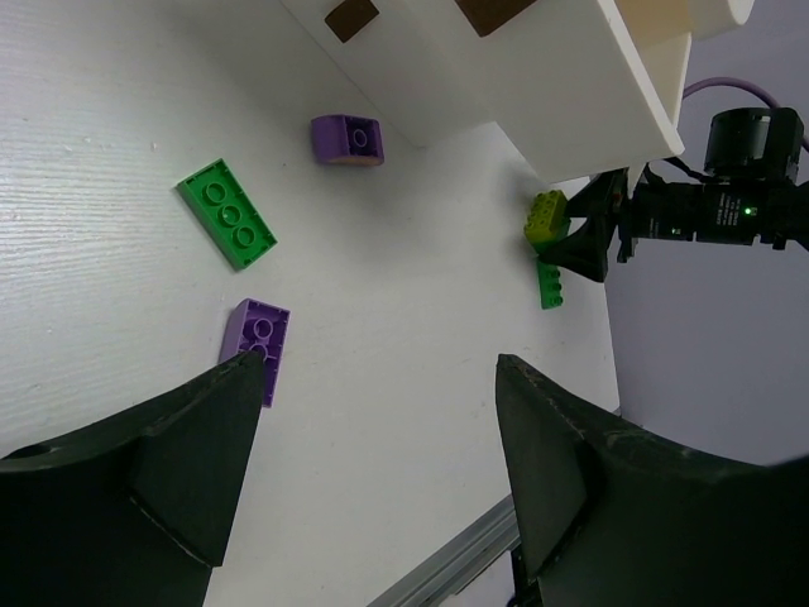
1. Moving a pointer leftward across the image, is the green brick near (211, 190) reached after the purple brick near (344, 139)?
yes
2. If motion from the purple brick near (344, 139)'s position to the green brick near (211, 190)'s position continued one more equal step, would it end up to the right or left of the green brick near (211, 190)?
left
